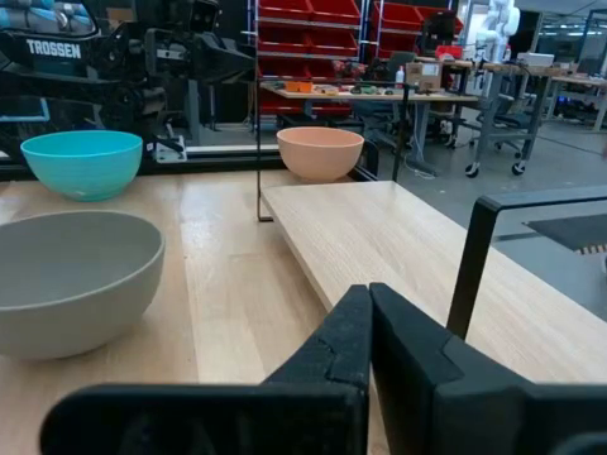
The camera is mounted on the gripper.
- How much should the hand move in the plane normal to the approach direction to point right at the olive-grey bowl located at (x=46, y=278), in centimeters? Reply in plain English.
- The in-plane displacement from the gripper axis to the olive-grey bowl located at (x=46, y=278) amounts to 24.6 cm to the left and 10.2 cm down.
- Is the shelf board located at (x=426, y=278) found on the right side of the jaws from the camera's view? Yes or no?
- Yes
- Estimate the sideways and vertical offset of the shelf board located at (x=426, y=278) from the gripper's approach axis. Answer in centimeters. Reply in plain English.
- The in-plane displacement from the gripper axis to the shelf board located at (x=426, y=278) amounts to 7.6 cm to the right and 10.7 cm down.
